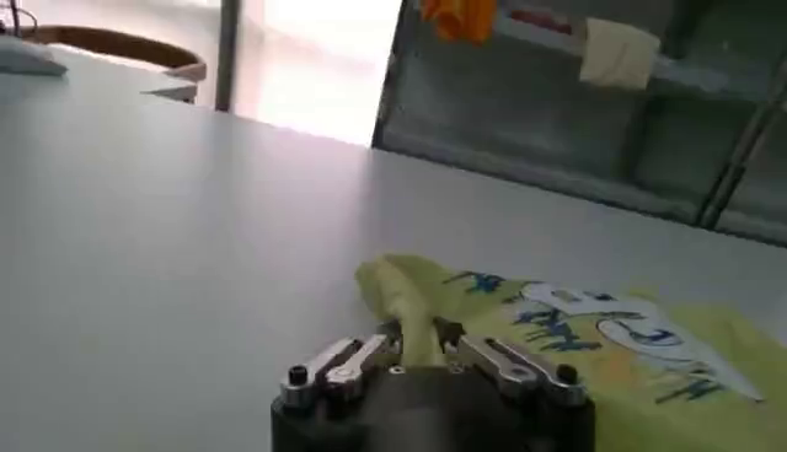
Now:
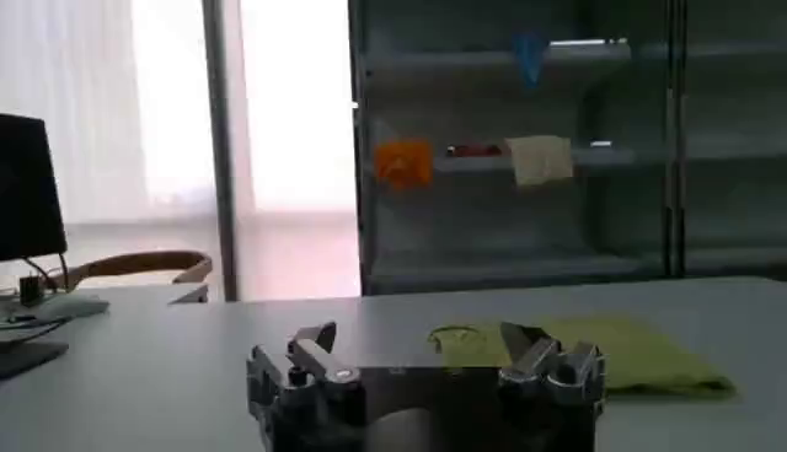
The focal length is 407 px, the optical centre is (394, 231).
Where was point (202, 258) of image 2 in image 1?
[195, 60]
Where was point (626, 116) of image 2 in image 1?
[738, 31]
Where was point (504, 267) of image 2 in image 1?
[528, 167]
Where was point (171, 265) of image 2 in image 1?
[157, 60]
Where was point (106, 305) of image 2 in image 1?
[62, 69]
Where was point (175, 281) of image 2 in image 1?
[160, 73]
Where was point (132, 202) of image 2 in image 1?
out of view
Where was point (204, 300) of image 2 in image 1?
[190, 101]
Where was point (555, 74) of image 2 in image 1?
out of view
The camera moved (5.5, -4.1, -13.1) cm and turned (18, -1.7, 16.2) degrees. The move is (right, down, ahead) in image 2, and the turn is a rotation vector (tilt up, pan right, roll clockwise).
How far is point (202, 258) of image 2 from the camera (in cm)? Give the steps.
In image 1: (195, 60)
Lens distortion: small
Corrected for the turn = (195, 60) rotated by (-18, 1.7, -16.2) degrees = (201, 251)
Shift in y = 251 − 258 = -7 px, too small to triangulate
Depth by eye ≈ 177.4 cm
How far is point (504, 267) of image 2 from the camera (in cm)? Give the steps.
In image 1: (528, 167)
Lens distortion: small
Corrected for the turn = (528, 167) rotated by (-18, 1.7, -16.2) degrees = (534, 258)
Shift in x = 534 − 504 = 30 px
Pixels from centre = 534 − 394 = 140 px
Depth = (focal length × move right − pixels from centre × move ahead) / shift = (407 × 5.5 − 140 × (-13.1)) / 30 = (2238.5 − (-1834)) / 30 = 4072.5 / 30 = 135.8 cm
